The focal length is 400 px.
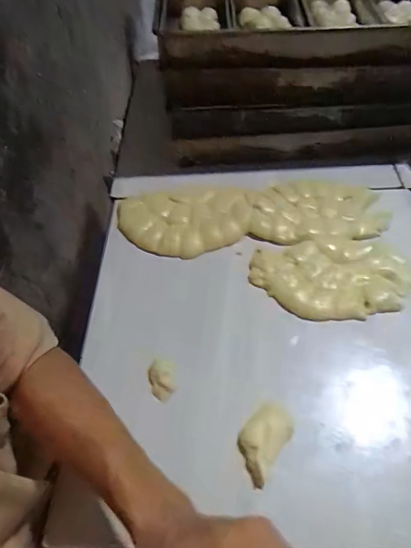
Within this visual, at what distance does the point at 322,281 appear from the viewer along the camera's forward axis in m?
0.555

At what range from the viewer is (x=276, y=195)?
0.659 metres

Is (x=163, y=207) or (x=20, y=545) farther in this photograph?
(x=163, y=207)

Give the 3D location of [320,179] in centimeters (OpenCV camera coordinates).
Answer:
(20.2, -16.7, 69.8)

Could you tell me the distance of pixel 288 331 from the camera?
66.1 centimetres

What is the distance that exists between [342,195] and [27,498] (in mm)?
591

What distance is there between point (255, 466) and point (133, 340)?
400 mm

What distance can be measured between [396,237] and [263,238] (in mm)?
199

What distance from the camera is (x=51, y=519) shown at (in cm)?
41.2

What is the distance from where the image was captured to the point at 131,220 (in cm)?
64.5

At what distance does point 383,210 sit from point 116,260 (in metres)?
0.460

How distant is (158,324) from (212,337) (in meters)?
0.106

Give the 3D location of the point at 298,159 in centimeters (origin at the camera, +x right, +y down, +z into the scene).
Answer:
(17.1, -21.1, 73.1)

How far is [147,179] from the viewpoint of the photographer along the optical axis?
711 mm

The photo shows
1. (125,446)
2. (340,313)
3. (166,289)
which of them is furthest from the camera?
(166,289)

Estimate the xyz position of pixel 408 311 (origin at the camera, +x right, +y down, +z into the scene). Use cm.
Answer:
(26.8, 4.9, 52.5)

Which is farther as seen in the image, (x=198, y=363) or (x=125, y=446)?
(x=198, y=363)

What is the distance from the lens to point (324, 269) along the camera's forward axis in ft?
1.859

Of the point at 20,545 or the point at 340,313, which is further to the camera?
the point at 340,313

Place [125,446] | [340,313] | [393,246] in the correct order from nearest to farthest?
[125,446], [340,313], [393,246]

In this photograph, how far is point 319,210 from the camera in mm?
632

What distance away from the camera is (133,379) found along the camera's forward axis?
0.770m

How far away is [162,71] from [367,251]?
43.3 cm
